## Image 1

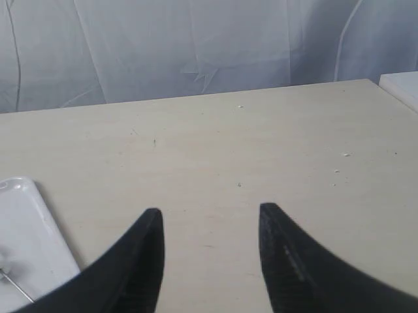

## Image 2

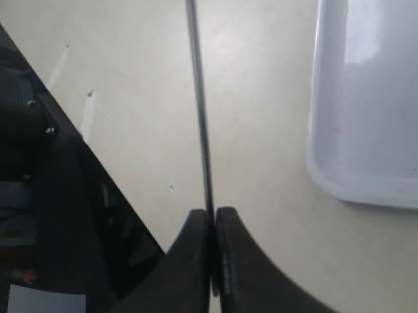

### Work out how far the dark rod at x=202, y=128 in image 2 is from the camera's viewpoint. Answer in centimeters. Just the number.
32.9

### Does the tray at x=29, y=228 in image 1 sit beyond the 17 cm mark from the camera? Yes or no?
yes

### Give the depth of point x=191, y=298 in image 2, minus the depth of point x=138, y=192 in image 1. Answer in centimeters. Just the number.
-33.8

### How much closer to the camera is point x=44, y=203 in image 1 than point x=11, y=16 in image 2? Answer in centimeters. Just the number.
29.2

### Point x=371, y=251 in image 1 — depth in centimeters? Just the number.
30.7

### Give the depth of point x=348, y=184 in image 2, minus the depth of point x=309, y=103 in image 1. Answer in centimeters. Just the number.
-34.8

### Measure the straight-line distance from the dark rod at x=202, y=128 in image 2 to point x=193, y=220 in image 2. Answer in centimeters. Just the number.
22.5

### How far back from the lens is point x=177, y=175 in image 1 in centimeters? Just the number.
43.2

